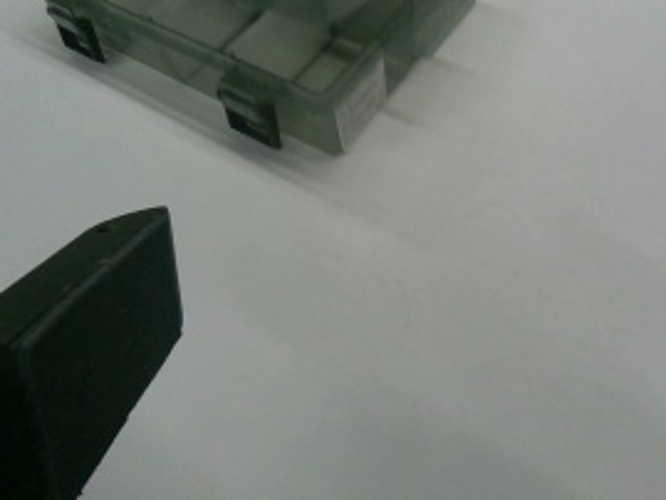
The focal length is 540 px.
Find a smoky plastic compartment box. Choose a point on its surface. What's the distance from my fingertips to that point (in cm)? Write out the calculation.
Where the fingertips would meet: at (427, 233), depth ≈ 11.2 cm
Smoky plastic compartment box: at (300, 73), depth ≈ 22.6 cm
Forward = object depth − fingertip depth = 22.6 − 11.2 = 11.4 cm
Right of the fingertips ≈ -4.4 cm
Down from the fingertips ≈ -6.1 cm
Straight-line distance = √(forward² + right² + down²) = √(11.4² + (-4.4)² + (-6.1)²) = 13.7 cm
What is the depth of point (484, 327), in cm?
19.0
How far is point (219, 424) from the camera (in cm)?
17.8
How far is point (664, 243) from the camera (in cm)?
20.2
